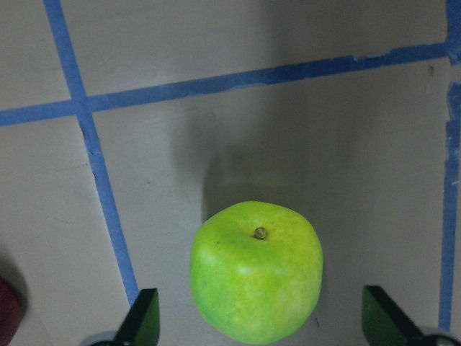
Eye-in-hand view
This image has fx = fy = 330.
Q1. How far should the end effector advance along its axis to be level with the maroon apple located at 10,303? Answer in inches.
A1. Roughly 3 in ahead of the tips.

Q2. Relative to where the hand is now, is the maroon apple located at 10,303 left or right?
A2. Going by the photo, left.

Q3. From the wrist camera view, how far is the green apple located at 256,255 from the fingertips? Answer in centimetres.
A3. Roughly 2 cm.

